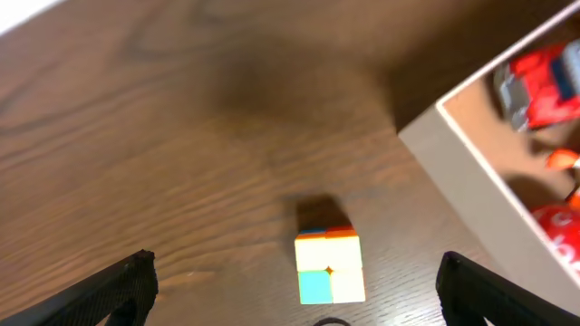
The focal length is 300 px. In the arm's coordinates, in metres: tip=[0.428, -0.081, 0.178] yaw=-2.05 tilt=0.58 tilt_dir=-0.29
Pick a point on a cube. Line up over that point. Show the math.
Cube: at (313, 280)
Going straight down, the gripper lands at: (314, 222)
Offset right in the picture ~ 0.001 m
Offset up in the picture ~ -0.040 m
Picture right, in the arm's axes = (cos(yaw), sin(yaw)) = (cos(-2.05), sin(-2.05)) = (-0.461, -0.887)
Picture up, in the arm's axes = (-sin(yaw), cos(yaw)) = (0.887, -0.461)
Move = offset right * picture right + offset up * picture up = 0.001 * (-0.461, -0.887) + (-0.040) * (0.887, -0.461) = (-0.036, 0.018) m
Goal = tip + move = (0.428, -0.081) + (-0.036, 0.018) = (0.392, -0.063) m
Length of the move = sqrt((-0.036)**2 + 0.018**2) = 0.040 m
Lined up to begin with (within 0.02 m)? 0.040 >= 0.02, so no
